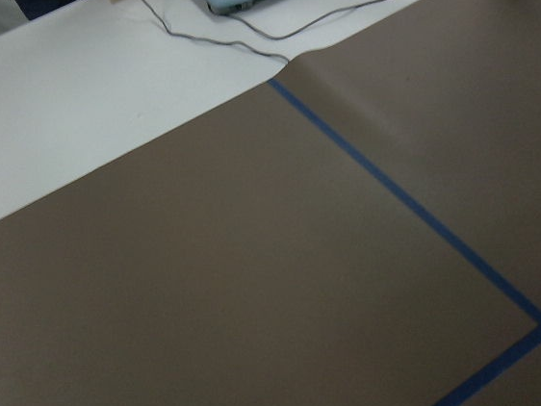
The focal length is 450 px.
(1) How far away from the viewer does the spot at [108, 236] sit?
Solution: Approximately 18 inches
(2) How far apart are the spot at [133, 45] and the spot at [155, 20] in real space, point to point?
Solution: Approximately 3 inches
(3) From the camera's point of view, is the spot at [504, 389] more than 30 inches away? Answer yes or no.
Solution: No
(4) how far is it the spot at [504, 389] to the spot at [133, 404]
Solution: Approximately 11 inches
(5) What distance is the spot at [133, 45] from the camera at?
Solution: Approximately 34 inches
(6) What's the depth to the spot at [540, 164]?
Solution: Approximately 16 inches
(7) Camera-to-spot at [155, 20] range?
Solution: Approximately 35 inches
